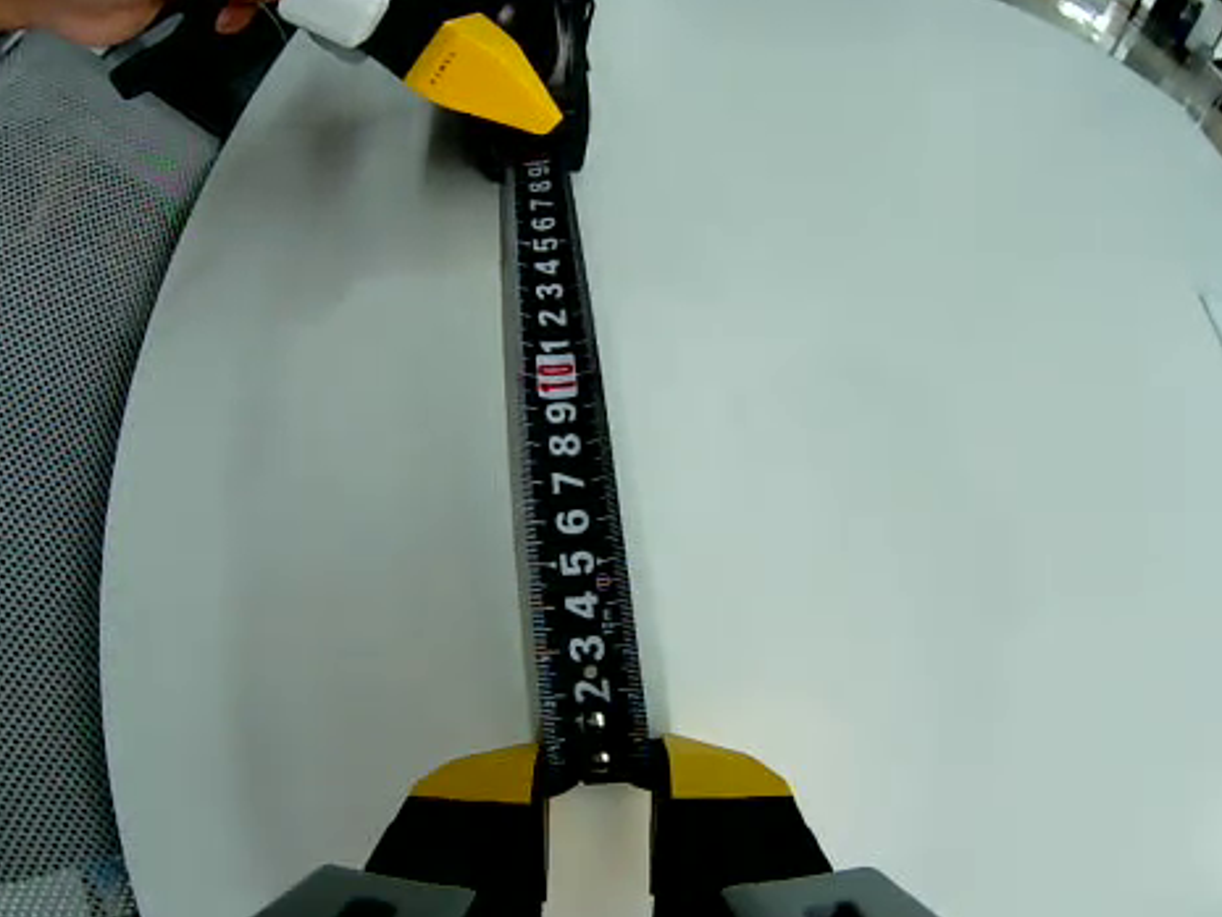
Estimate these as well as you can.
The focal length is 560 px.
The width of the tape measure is 0.02 meters.
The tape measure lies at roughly 0.12 meters from the camera.
